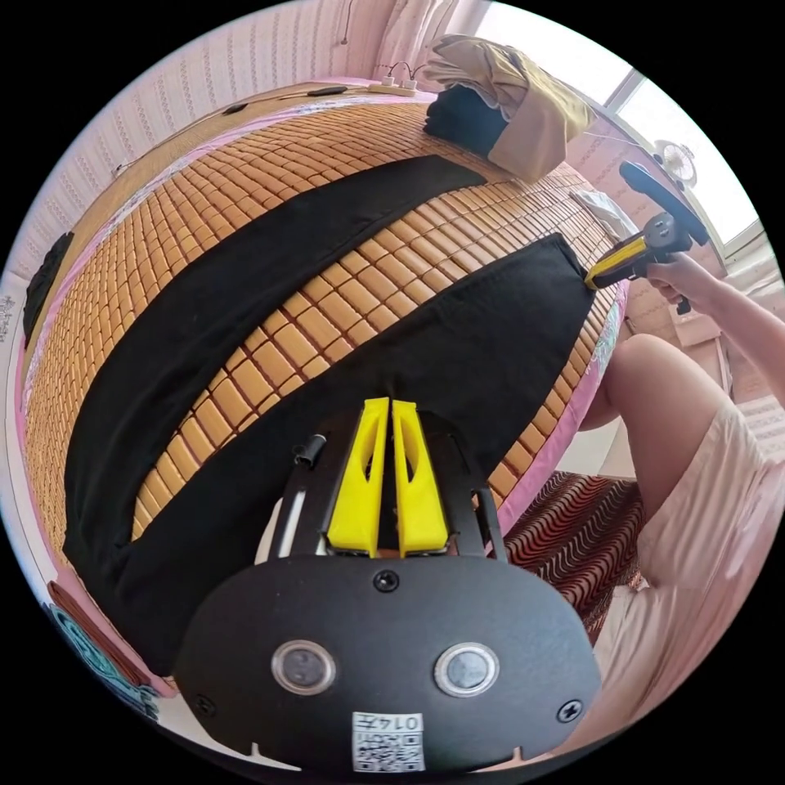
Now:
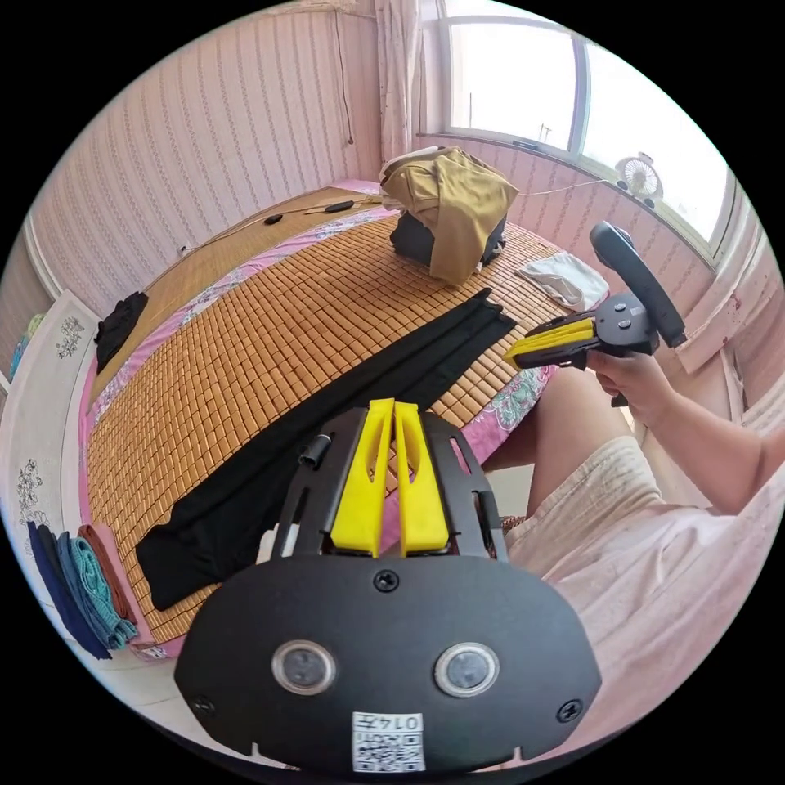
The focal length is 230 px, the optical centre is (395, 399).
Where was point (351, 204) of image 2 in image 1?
[343, 89]
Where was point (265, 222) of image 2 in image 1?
[223, 114]
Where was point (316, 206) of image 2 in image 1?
[293, 93]
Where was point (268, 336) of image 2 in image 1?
[220, 217]
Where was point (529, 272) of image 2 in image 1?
[586, 200]
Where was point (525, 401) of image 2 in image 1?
[609, 352]
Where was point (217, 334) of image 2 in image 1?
[138, 237]
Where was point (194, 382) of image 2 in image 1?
[100, 320]
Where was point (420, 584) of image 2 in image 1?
on the gripper
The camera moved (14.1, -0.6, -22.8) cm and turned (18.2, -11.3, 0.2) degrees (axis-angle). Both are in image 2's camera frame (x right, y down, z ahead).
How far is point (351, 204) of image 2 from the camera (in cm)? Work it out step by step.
Same point in image 1: (343, 89)
Lens distortion: too large to triangulate
Depth by eye ≈ 99.1 cm
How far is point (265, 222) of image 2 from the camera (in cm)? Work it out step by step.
Same point in image 1: (223, 114)
Lens distortion: too large to triangulate
Depth by eye ≈ 103.4 cm
